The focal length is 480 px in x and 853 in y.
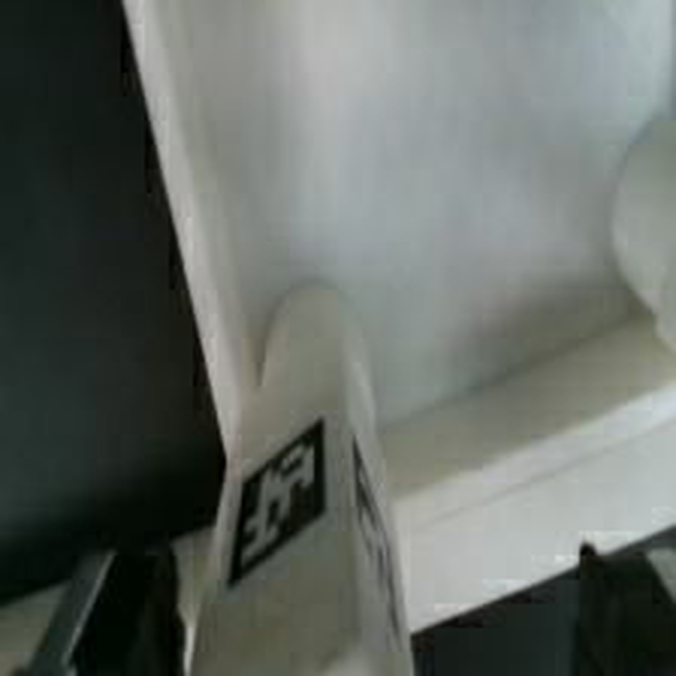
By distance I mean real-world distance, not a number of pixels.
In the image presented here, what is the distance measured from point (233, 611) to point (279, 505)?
0.015 m

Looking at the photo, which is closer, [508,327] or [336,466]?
[336,466]

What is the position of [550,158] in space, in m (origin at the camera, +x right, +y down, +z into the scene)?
(0.064, -0.030, 0.147)

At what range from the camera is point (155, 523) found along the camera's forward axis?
0.548 ft

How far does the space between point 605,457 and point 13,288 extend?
0.181m

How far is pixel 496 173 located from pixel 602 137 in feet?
0.107

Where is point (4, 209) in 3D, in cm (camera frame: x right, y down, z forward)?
(-10.2, -2.1, 14.3)

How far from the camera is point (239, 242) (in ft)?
0.483

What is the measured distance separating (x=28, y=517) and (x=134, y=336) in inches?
2.19

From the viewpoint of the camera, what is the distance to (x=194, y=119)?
0.432 ft

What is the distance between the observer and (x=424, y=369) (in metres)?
0.159

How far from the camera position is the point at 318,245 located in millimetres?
149

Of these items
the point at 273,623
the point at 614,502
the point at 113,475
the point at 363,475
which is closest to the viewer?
the point at 273,623

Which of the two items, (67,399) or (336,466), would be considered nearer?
(336,466)

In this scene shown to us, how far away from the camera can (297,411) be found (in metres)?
0.101

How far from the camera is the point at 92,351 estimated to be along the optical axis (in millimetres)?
153

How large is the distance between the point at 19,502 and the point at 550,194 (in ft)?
0.607

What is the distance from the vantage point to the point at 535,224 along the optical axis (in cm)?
15.1

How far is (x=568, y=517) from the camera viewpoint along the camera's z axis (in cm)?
14.2

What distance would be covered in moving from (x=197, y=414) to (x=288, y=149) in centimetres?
5.9

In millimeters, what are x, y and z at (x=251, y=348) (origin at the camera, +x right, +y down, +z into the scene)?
(-29, 3, 154)

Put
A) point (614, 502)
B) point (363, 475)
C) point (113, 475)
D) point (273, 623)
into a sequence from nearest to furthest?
point (273, 623) < point (363, 475) < point (614, 502) < point (113, 475)

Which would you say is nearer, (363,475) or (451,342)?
(363,475)
